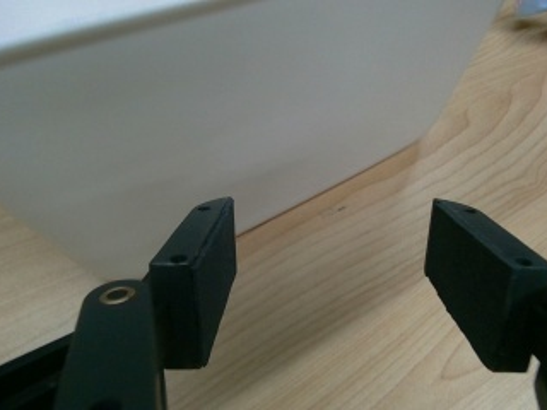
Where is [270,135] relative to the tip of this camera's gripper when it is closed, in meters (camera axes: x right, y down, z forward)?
(-0.017, -0.036, 0.043)

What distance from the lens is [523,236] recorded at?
22.4cm

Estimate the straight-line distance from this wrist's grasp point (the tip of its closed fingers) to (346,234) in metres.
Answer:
0.116

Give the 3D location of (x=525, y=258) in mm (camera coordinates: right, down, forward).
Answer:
(49, 11, 69)

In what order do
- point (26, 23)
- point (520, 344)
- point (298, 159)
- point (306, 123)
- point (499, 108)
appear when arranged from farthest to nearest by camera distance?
point (499, 108)
point (26, 23)
point (298, 159)
point (306, 123)
point (520, 344)

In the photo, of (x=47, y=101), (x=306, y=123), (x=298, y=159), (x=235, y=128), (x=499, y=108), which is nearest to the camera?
(x=47, y=101)

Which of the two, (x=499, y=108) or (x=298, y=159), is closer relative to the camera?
(x=298, y=159)

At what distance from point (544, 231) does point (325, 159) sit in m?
0.153

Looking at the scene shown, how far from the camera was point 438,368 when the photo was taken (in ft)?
0.612

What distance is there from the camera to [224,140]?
0.143 m

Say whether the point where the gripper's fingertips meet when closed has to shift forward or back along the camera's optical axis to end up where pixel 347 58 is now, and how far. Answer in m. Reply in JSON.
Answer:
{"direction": "forward", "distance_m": 0.030}

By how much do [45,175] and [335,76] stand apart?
107mm

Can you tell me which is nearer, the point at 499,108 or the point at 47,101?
the point at 47,101

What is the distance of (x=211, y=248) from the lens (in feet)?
0.264

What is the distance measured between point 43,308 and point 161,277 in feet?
0.549

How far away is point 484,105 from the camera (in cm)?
28.3

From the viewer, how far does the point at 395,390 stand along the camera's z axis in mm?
182

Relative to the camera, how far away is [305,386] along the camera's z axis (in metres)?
0.183

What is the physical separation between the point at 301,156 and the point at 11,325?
0.560 feet

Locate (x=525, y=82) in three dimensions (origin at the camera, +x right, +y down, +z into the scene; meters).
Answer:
(0.213, -0.103, 0.298)

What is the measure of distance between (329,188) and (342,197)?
0.011 metres

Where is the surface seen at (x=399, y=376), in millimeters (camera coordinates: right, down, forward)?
(64, 88, 185)

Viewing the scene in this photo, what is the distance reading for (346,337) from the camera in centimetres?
19.5

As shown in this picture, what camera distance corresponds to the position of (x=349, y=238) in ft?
0.733

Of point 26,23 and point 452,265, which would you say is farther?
point 26,23

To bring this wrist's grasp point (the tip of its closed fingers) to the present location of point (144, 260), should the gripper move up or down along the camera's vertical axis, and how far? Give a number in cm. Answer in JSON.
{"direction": "down", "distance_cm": 1.9}

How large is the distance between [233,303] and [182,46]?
0.140 meters
